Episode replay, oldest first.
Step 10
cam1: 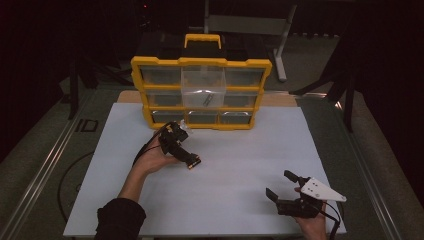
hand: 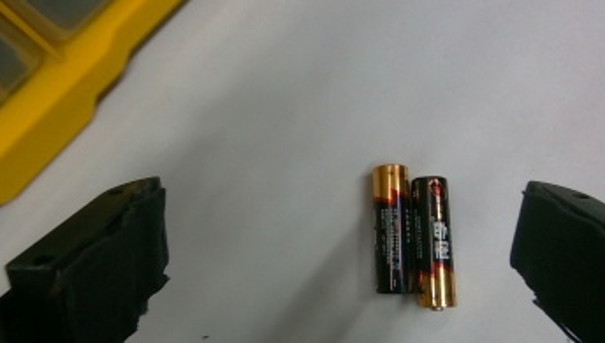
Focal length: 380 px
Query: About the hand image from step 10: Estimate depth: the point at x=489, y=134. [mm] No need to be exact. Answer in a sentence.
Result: It's 165 mm away.
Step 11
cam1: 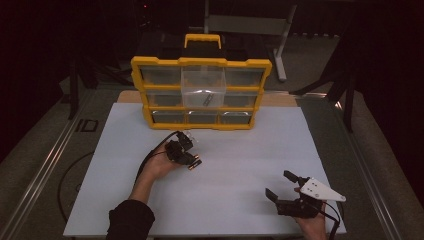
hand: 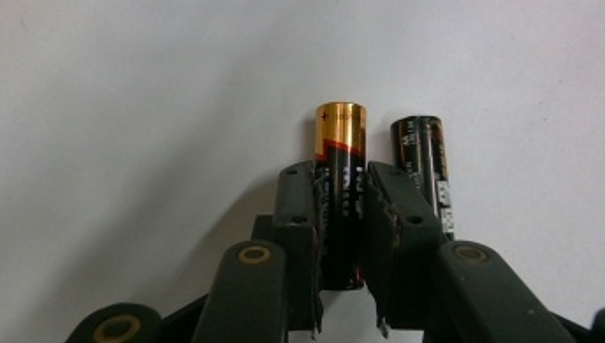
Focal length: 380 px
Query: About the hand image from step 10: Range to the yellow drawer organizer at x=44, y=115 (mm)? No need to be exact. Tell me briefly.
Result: 149 mm or so.
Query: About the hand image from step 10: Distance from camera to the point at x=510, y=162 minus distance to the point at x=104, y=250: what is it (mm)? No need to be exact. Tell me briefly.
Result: About 94 mm further away.
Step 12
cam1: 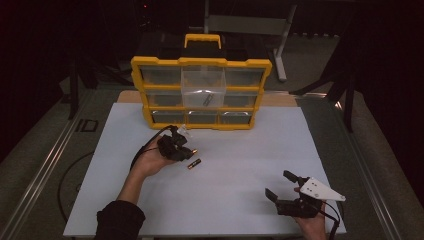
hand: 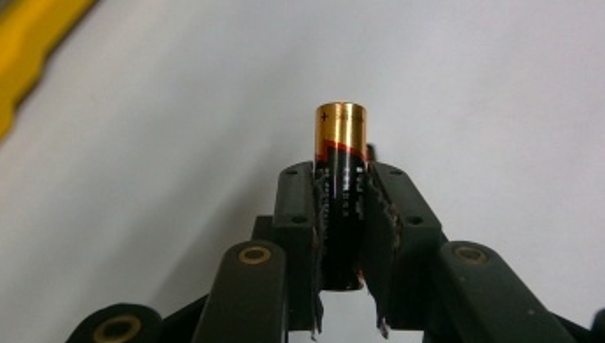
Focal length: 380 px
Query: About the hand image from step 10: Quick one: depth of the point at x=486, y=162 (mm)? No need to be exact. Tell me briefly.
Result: Close to 162 mm.
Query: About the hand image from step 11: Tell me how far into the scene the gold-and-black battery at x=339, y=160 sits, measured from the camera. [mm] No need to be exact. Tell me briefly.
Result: Around 89 mm.
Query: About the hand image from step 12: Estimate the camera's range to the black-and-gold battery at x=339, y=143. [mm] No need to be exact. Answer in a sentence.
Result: I'd estimate 89 mm.
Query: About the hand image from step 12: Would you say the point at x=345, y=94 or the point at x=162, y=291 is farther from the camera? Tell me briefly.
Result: The point at x=345, y=94.
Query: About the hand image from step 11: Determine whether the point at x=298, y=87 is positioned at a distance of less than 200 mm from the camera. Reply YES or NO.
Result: YES.
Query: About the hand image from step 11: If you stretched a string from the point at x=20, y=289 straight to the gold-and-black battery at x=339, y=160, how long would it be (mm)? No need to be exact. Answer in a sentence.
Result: They're about 94 mm apart.
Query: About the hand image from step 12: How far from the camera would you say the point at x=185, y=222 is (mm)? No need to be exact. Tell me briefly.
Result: 156 mm or so.
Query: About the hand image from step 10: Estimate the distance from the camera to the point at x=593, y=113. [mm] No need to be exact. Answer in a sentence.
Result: That's 166 mm.
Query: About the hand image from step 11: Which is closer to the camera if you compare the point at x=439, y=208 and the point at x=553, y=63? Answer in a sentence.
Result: Pretty sure it's the point at x=439, y=208.
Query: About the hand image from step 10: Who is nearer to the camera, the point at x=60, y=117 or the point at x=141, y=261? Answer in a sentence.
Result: It looks like the point at x=141, y=261 is nearer.
